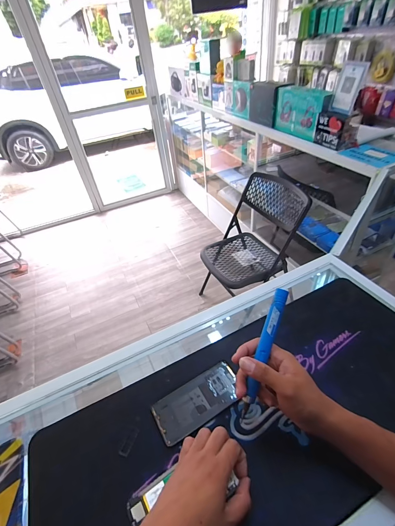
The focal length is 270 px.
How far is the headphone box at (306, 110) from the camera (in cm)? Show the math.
Edges: (277, 91), (330, 104)
True size: about 27.8 cm
Apparent size = sqrt((330 - 277)^2 + (104 - 91)^2) = 55 px
Depth = focal length * true size / apparent size = 270 * 27.8 / 55 = 136.5 cm
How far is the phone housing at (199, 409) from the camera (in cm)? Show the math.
Edges: (157, 426), (235, 376)
True size: about 15.6 cm
Apparent size = sqrt((235 - 157)^2 + (426 - 376)^2) = 93 px
Depth = focal length * true size / apparent size = 270 * 15.6 / 93 = 45.3 cm
